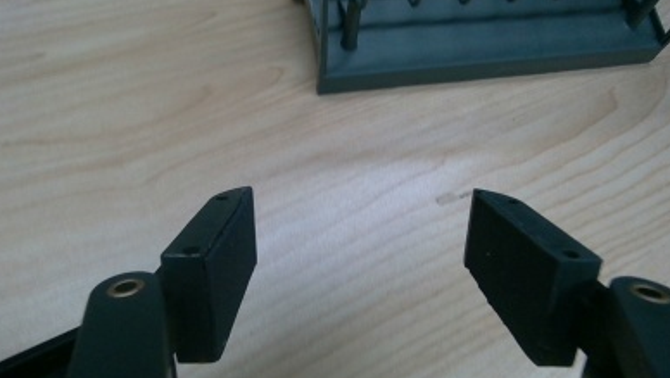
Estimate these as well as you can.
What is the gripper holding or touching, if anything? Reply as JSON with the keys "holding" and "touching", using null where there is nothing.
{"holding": null, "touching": null}

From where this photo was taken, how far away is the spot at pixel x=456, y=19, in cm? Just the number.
22.2

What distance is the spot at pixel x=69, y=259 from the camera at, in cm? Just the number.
14.9

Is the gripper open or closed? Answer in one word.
Open

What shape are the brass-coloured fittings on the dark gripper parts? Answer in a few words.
Round, like rings

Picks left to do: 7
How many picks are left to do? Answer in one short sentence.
There are 7 picks left to do.

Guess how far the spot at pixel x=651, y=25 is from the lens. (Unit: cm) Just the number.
24.8

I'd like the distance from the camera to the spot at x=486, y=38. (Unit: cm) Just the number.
22.2

